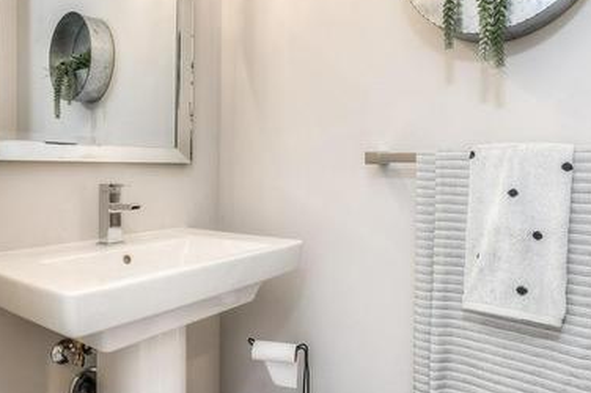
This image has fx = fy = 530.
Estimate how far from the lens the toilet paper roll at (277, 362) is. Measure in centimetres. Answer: From where the picture was taken, the toilet paper roll at (277, 362) is about 130.6 centimetres away.
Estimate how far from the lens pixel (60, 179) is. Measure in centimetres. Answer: From where the picture was taken, pixel (60, 179) is about 116.9 centimetres away.
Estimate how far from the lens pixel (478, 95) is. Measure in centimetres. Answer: From where the picture was taken, pixel (478, 95) is about 115.0 centimetres away.
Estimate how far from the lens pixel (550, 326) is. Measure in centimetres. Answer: From where the picture was taken, pixel (550, 326) is about 101.5 centimetres away.
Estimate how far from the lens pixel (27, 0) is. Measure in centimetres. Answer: From where the picture was taken, pixel (27, 0) is about 110.9 centimetres away.
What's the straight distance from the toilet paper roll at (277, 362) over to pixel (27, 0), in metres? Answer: In the real scene, the toilet paper roll at (277, 362) and pixel (27, 0) are separated by 0.987 metres, point to point.
